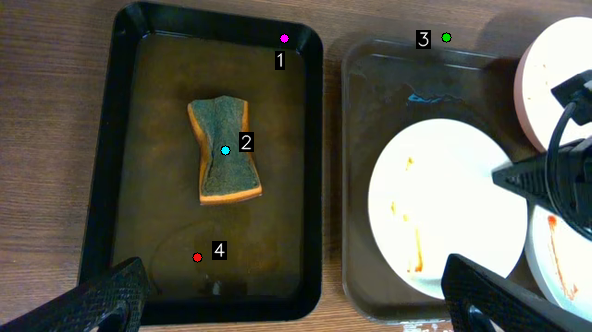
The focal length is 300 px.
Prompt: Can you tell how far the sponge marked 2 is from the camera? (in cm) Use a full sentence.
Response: The sponge marked 2 appears at a camera distance of 26.8 centimetres.

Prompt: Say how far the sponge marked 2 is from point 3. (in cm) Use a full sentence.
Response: The real-world distance between the sponge marked 2 and point 3 is approximately 31.2 centimetres.

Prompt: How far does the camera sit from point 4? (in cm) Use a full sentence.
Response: Point 4 has a depth from the camera of 27.4 centimetres.

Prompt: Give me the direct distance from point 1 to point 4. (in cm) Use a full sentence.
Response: In the real scene, point 1 and point 4 are separated by 23.2 centimetres, point to point.

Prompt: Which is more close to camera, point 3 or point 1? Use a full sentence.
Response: The nearer to the camera, of point 3 and point 1, is point 1.

